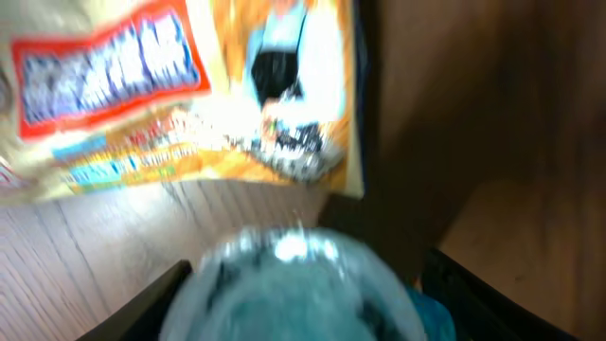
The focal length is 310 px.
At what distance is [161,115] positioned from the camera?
13.1cm

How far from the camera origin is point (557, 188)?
0.564ft

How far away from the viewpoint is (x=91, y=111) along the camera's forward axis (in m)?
0.12

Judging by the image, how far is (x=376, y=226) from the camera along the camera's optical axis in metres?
0.18

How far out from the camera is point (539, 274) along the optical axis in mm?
187

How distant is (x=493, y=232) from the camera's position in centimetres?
18.0

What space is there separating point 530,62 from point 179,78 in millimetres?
168

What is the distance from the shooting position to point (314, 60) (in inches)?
4.57

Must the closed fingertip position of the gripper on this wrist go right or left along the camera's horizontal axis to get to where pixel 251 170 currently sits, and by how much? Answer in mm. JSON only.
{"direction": "left", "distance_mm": 22}

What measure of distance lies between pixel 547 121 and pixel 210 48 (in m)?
0.17

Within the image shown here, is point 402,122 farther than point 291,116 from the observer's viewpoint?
Yes

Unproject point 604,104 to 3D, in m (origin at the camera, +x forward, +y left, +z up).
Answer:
(0.159, -0.159, 0.034)

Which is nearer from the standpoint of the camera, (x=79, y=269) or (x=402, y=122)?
(x=402, y=122)

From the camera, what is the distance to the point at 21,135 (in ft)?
0.41

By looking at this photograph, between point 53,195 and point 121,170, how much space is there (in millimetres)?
43

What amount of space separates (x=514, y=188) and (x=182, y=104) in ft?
0.59

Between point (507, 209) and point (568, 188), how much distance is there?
0.03 metres

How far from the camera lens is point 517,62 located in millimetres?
154

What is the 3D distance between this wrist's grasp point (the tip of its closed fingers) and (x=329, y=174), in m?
0.05

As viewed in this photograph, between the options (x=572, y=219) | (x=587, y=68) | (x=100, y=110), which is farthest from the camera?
(x=572, y=219)

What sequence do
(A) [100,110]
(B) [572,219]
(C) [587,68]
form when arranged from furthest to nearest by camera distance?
(B) [572,219], (C) [587,68], (A) [100,110]

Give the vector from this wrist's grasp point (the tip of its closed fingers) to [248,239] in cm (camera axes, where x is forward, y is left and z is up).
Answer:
(8.7, 3.0, -0.7)

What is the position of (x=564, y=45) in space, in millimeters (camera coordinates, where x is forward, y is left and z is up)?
(152, -132, 61)

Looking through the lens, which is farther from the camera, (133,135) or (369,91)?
(369,91)

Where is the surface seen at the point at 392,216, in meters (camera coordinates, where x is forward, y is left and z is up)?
(0.177, -0.053, -0.027)

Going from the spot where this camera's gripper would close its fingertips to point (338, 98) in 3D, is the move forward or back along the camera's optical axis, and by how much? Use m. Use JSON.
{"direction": "forward", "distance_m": 0.025}

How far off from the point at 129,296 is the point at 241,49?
0.569ft
